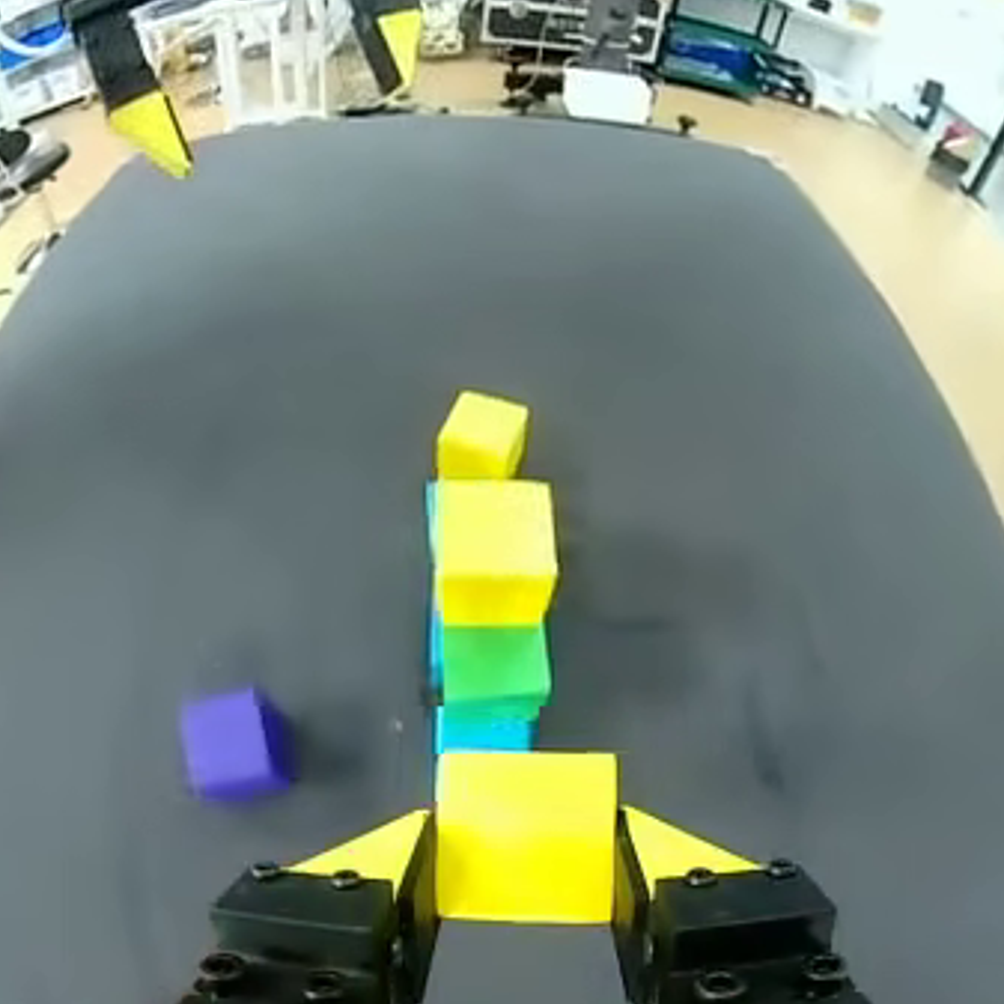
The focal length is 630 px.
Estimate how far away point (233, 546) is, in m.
0.248
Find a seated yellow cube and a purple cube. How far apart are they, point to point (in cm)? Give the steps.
Seated yellow cube: pixel (499, 567), depth ≈ 15.8 cm
Purple cube: pixel (239, 758), depth ≈ 18.0 cm
Gap in the image plane ≈ 10.5 cm
Depth gap = 18.0 − 15.8 = 2.2 cm
Total distance = √(gap in the image plane² + depth gap²) = √(10.5² + 2.2²) = 10.7 cm
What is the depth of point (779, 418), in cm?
32.5
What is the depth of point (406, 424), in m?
0.289
